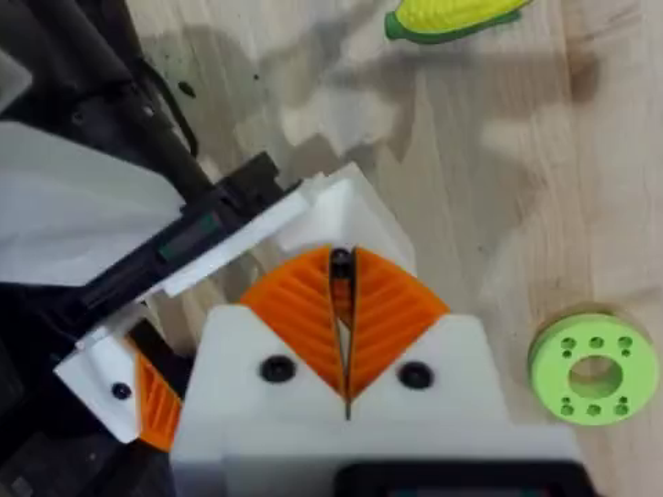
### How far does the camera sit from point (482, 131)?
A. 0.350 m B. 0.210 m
A. 0.350 m

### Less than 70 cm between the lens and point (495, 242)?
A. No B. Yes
B. Yes

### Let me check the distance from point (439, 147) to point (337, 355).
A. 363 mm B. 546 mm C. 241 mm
C. 241 mm

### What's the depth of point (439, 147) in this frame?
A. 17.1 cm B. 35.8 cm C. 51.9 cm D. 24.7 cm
B. 35.8 cm

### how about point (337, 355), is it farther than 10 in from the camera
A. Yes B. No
B. No

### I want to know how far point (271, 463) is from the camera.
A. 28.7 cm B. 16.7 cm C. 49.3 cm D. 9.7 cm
D. 9.7 cm

